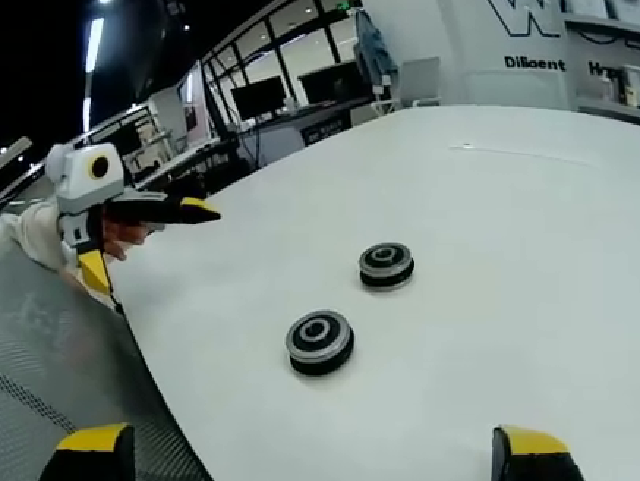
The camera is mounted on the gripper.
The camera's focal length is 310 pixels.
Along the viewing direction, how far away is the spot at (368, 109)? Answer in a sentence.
The spot at (368, 109) is at a depth of 2.412 m.
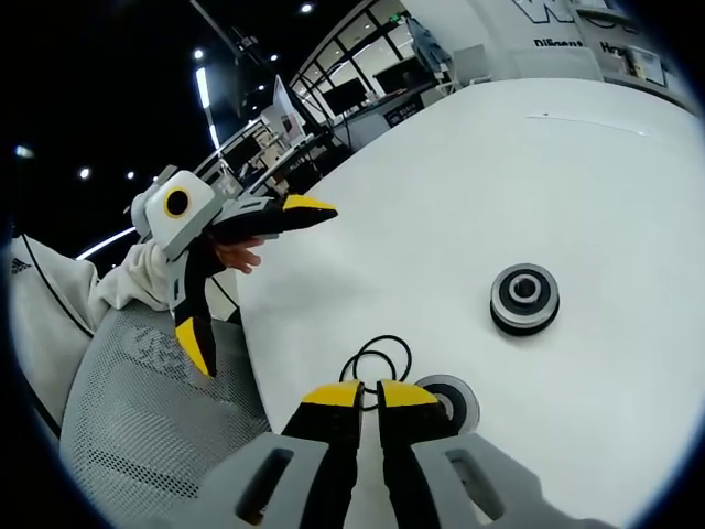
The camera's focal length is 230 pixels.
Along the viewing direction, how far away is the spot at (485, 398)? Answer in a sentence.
The spot at (485, 398) is at a depth of 0.097 m.
